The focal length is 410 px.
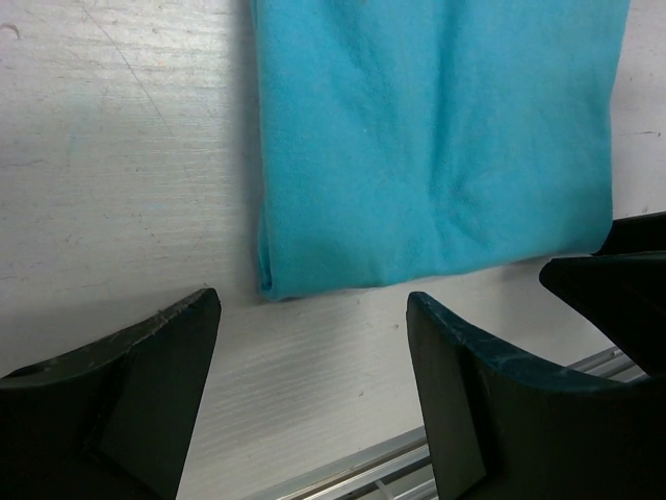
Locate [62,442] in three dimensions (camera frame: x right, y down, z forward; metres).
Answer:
(-0.042, 0.030, 0.065)

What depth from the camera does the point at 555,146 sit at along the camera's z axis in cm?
18.4

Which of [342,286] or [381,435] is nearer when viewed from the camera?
[342,286]

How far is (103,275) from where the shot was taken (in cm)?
13.3

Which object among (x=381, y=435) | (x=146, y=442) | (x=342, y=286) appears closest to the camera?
(x=146, y=442)

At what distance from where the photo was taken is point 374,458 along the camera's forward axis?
0.232 meters

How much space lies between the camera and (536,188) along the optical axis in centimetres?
18.3

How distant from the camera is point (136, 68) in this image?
120mm

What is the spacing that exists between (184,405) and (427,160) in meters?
0.125

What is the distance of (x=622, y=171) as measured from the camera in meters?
0.246

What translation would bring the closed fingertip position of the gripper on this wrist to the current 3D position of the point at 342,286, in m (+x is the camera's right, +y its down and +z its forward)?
(0.012, -0.004, 0.004)

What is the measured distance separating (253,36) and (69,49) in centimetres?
5.3

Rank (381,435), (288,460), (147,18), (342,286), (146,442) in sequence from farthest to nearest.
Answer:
1. (381,435)
2. (288,460)
3. (342,286)
4. (147,18)
5. (146,442)

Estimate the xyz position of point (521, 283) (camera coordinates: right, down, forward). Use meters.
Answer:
(0.112, 0.017, 0.232)

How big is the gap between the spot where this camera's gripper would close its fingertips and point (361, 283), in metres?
0.021

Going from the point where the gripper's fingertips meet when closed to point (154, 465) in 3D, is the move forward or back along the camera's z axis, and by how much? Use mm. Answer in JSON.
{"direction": "back", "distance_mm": 52}

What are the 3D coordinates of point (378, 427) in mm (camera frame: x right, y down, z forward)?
(28, 91, 213)

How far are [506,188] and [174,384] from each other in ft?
0.496

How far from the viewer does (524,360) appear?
8.3 cm

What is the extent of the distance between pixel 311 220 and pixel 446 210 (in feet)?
0.217

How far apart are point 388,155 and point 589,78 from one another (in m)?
0.113

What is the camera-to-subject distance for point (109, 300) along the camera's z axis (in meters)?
0.136

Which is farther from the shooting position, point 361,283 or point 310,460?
point 310,460

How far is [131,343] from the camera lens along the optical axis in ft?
0.308

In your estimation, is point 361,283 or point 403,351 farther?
point 403,351

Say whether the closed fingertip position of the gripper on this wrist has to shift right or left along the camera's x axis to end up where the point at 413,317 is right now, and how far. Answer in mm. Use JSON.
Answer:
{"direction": "right", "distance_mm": 35}

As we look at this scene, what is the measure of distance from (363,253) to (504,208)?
0.072m
